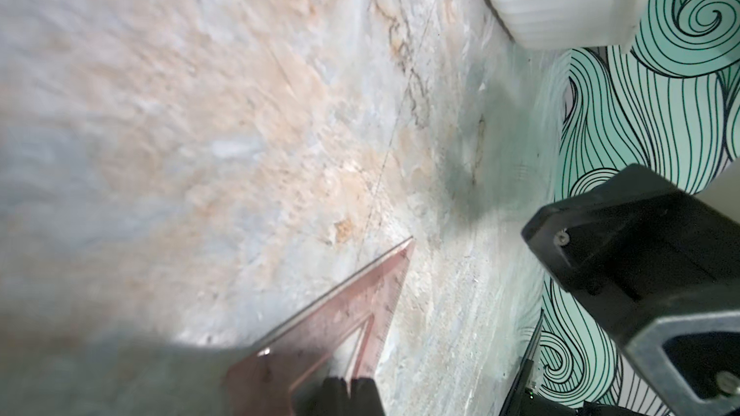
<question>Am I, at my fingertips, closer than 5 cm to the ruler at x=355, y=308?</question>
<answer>yep</answer>
